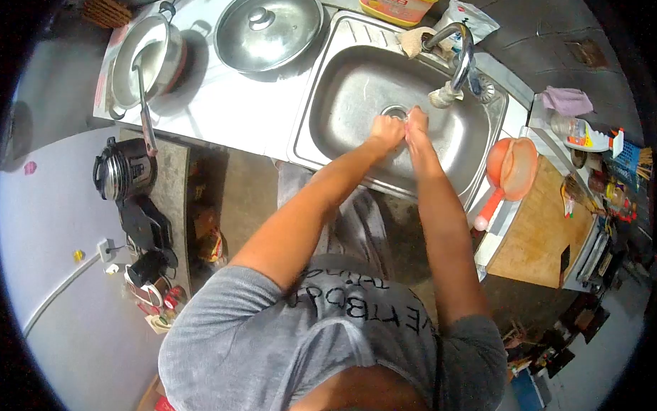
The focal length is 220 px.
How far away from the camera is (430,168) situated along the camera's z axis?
390 millimetres

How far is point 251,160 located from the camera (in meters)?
1.316

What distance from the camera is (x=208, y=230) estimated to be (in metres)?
1.392

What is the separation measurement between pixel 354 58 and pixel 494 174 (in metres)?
0.500

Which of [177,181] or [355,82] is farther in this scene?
[177,181]

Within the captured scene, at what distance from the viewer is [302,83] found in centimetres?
46.1

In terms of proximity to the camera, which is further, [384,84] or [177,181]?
[177,181]

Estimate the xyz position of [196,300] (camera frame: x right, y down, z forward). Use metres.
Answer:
(-0.119, 0.086, 0.159)

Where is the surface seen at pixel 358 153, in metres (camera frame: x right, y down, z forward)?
(0.053, -0.093, 0.382)

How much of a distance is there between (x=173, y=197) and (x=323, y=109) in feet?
2.684

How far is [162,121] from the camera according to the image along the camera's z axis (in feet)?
1.658

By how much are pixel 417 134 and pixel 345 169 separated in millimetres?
207

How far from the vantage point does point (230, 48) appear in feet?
1.359

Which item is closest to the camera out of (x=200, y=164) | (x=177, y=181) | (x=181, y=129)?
(x=181, y=129)

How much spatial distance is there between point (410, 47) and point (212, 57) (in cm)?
50.7

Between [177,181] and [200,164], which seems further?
[200,164]

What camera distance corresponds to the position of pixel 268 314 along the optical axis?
17.1cm

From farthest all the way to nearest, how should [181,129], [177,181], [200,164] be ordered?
[200,164], [177,181], [181,129]

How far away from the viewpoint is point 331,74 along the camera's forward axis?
0.540m

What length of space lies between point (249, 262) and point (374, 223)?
54.7 centimetres

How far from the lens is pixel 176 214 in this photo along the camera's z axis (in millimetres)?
898

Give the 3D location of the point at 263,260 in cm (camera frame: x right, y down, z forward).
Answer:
(-6.6, 5.6, 21.1)

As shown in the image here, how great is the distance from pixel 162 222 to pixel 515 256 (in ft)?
5.229
